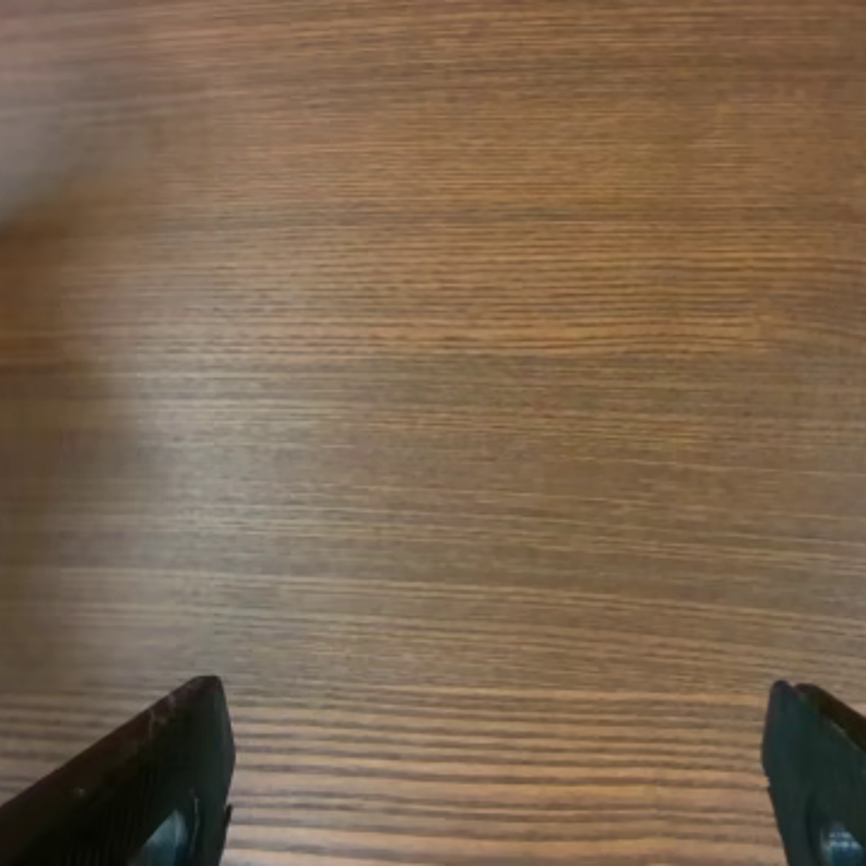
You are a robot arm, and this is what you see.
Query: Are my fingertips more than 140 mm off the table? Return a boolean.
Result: true
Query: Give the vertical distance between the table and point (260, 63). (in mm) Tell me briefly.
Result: Relative to the table, the height of point (260, 63) is 0 mm.
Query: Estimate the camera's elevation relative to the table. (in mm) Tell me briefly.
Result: The camera is 277 mm above the table.
